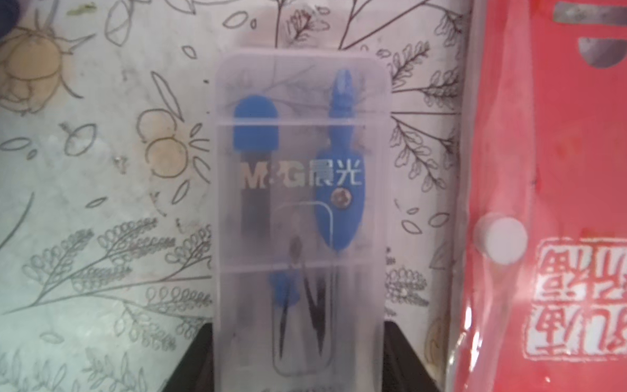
Prompt: What's the distance to point x=362, y=370 from the camera position?
Response: Around 3.6in.

Prompt: Please report the distance between the lens and point x=528, y=159.
Response: Around 3.8in.

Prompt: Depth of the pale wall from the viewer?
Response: I can't find the pale wall in this picture.

Prompt: Point to a red pouch, then give the depth in inches.
Response: x=586, y=190, 4.0in

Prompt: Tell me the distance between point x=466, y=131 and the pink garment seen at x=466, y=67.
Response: I'd need a view that shows the pink garment, and this one doesn't.

